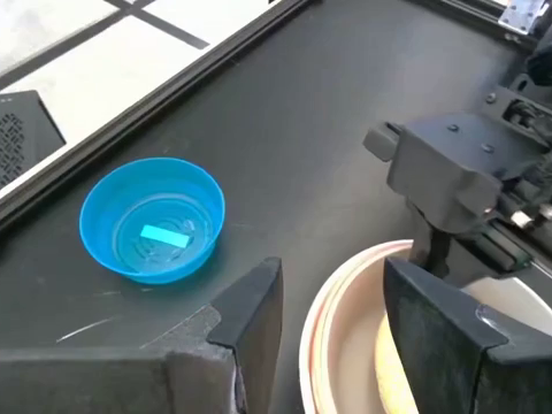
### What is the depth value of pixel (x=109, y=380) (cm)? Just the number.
3.6

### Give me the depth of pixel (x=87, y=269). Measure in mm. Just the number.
350

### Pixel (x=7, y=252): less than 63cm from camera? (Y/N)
Y.

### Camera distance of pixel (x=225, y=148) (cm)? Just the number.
44.4

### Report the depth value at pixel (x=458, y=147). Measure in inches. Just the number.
6.3

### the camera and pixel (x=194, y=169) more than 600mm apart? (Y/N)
N.

